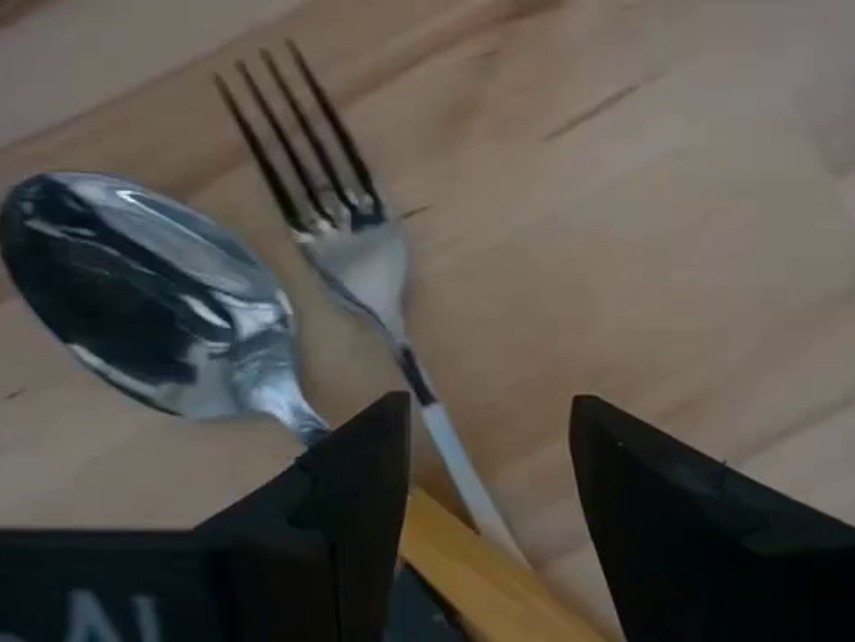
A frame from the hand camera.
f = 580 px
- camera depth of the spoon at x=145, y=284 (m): 0.117
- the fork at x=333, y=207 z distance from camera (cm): 12.4
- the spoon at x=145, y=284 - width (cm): 4.1
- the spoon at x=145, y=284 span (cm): 7.3
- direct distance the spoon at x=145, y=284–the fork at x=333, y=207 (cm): 4.1
